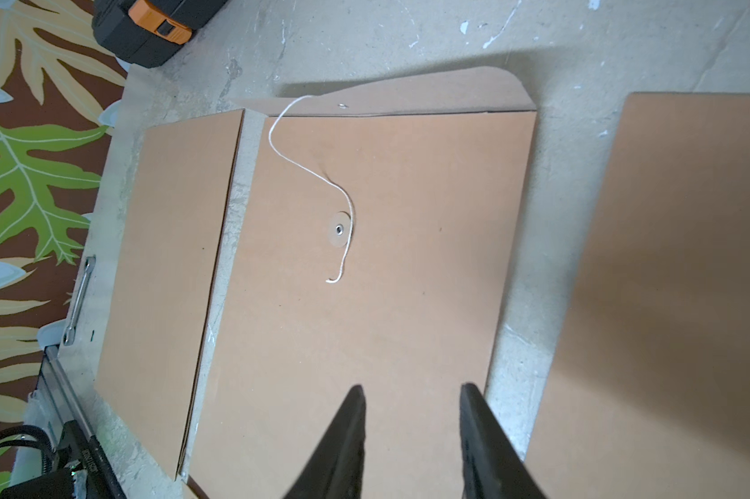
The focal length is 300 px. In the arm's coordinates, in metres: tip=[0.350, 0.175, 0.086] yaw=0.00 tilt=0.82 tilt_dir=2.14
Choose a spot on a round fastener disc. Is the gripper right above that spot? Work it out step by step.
Round fastener disc: pixel (338, 230)
Where the gripper would land: (483, 360)
Gap right in the picture ≈ -0.106 m
Gap up in the picture ≈ 0.075 m
Picture right, in the arm's axes = (cos(yaw), sin(yaw)) = (cos(0.00), sin(0.00)) = (1.000, 0.000)
Picture up, in the arm's axes = (-sin(yaw), cos(yaw)) = (0.000, 1.000)
Move = gap right · picture right + gap up · picture up = -0.106 · (1.000, 0.000) + 0.075 · (0.000, 1.000) = (-0.106, 0.075) m
New position = tip + move = (0.350, 0.175) + (-0.106, 0.075) = (0.244, 0.250) m
Length of the move = √((-0.106)² + 0.075²) = 0.130 m
Lined up (within 0.02 m)? 0.130 ≥ 0.02, so no
